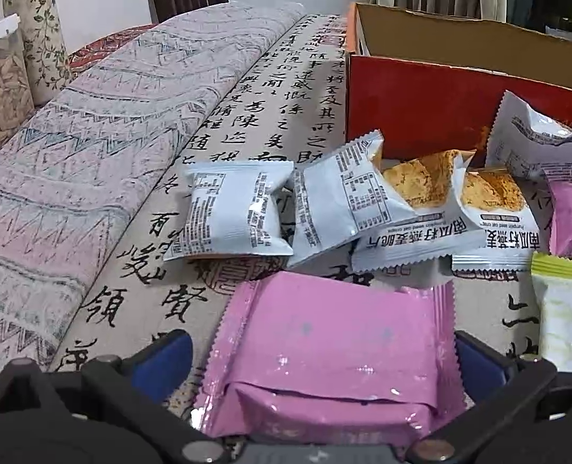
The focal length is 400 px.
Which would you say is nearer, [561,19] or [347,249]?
[347,249]

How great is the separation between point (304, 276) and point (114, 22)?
78.8 cm

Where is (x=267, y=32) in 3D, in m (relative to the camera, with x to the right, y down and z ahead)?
(-0.028, -0.258, 0.467)

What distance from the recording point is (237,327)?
146 millimetres

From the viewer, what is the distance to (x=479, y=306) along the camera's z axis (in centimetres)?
16.5

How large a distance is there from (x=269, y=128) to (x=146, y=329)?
189 mm

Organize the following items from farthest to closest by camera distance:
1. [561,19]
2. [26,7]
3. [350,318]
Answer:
1. [561,19]
2. [26,7]
3. [350,318]

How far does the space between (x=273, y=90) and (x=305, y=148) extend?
11.7cm

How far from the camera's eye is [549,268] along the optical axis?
0.532ft

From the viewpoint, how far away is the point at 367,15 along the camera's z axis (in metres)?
0.385

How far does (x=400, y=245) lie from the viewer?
0.174 metres

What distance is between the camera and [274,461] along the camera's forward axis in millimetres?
58

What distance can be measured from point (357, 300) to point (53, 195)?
0.218m

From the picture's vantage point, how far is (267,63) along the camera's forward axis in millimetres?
429

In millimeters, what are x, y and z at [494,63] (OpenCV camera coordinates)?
(241, -202, 388)

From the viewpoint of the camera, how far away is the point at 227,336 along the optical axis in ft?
0.469

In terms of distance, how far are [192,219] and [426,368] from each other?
125 millimetres

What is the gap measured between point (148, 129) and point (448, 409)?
27.8cm

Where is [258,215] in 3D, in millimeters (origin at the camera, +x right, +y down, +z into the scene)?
(-13, -8, 189)

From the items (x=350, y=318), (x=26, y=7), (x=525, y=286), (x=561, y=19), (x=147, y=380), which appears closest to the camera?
(x=147, y=380)

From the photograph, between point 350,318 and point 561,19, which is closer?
point 350,318

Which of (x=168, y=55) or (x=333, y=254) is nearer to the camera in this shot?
(x=333, y=254)

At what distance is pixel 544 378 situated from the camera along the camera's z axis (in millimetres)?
77
